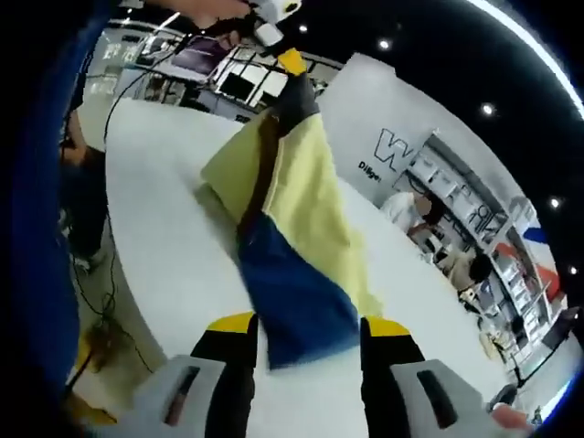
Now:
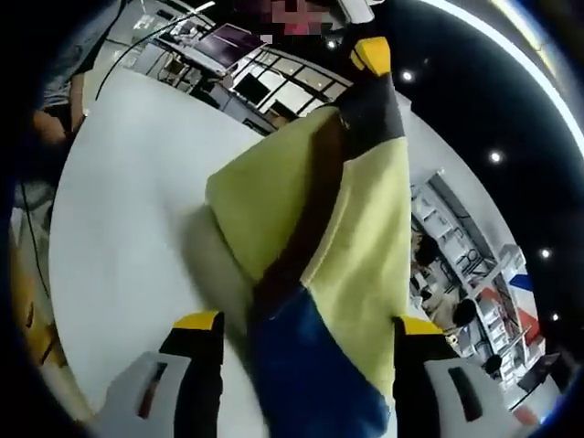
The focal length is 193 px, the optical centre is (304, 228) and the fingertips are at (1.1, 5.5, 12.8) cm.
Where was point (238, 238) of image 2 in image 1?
[231, 198]
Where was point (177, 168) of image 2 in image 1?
[182, 164]
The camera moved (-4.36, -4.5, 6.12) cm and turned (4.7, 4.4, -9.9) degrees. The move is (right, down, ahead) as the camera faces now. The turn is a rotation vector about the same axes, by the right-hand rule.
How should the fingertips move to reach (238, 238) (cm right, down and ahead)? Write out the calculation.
In image 1: (231, 198)
Lens distortion: too large to triangulate
Depth ≈ 16.7 cm
Right of the camera ≈ -6.0 cm
Down from the camera ≈ 0.9 cm
From the fingertips = (right, down, depth) − fingertips = (-6.0, 0.9, 16.7) − (1.1, 5.5, 12.8) = (-7.1, -4.6, 3.9) cm
Would the fingertips close on that exact spot? no
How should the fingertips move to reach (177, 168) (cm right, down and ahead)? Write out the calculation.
In image 1: (182, 164)
Lens distortion: too large to triangulate
Depth ≈ 19.6 cm
Right of the camera ≈ -15.9 cm
Down from the camera ≈ -7.5 cm
From the fingertips = (right, down, depth) − fingertips = (-15.9, -7.5, 19.6) − (1.1, 5.5, 12.8) = (-17.0, -13.0, 6.8) cm
Would the fingertips close on that exact spot? no
